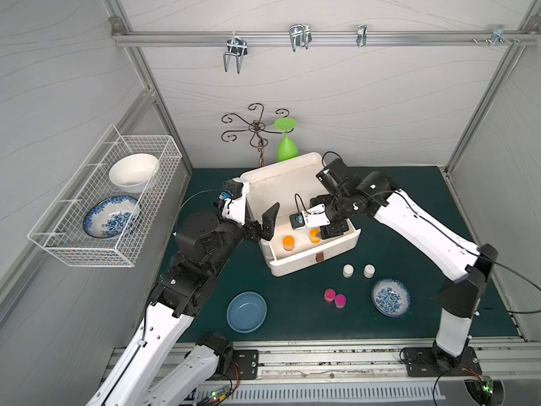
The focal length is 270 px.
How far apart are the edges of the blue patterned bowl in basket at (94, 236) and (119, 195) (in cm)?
10.6
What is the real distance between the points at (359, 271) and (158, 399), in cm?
61.7
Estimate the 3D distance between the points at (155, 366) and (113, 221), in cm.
39.3
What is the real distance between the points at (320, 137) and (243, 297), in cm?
68.2
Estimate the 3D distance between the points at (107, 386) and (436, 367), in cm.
73.7
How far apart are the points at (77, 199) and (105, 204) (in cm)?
5.2
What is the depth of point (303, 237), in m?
0.821
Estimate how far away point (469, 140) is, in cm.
113.1
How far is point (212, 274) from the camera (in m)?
0.485
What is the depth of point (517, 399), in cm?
71.2
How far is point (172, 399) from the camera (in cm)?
50.5
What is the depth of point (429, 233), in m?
0.483
